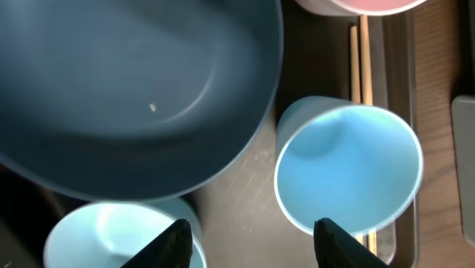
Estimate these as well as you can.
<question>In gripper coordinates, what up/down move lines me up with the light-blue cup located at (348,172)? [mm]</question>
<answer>28 mm down.</answer>
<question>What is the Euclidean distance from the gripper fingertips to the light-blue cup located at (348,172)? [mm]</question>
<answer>112 mm.</answer>
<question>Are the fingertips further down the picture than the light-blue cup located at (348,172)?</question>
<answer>Yes.</answer>
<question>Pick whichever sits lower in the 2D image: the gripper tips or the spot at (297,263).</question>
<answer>The spot at (297,263).</answer>
